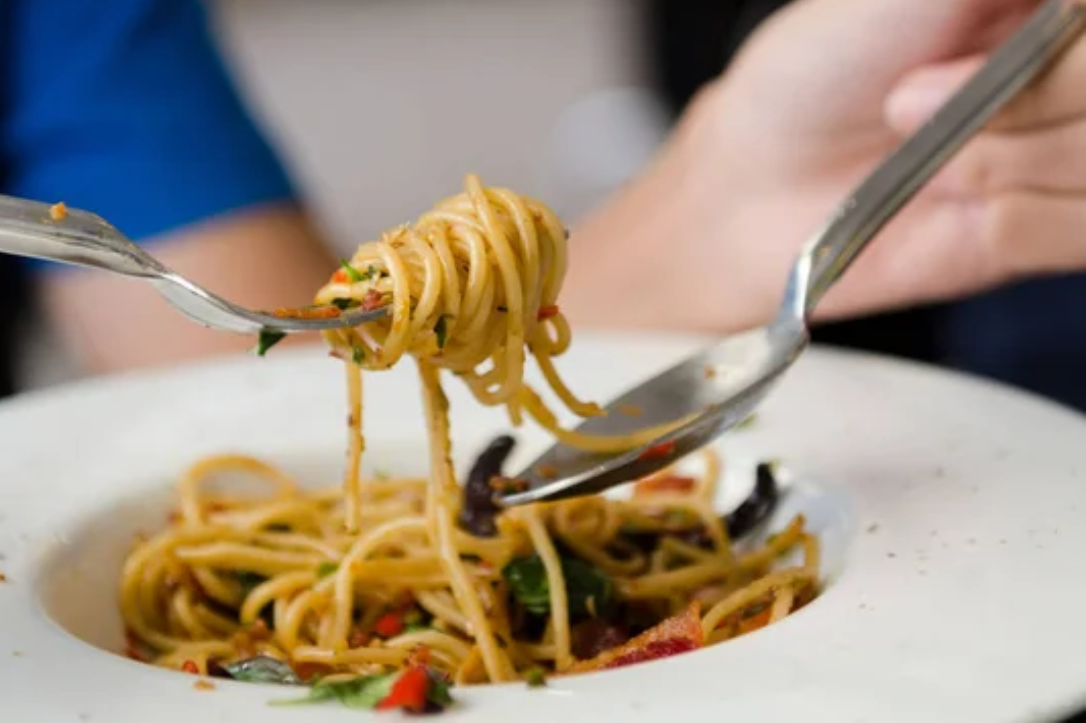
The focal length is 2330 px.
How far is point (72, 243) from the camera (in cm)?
33.6
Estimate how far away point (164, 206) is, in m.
0.55
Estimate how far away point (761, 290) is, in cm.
51.5
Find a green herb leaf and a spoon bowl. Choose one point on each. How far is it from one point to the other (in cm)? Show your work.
Green herb leaf: at (575, 585), depth ≈ 40.4 cm
Spoon bowl: at (671, 394), depth ≈ 42.1 cm
Offset in the image plane ≈ 3.7 cm
Depth offset = 42.1 − 40.4 = 1.7 cm
Distance = √(offset in the image plane² + depth offset²) = √(3.7² + 1.7²) = 4.1 cm
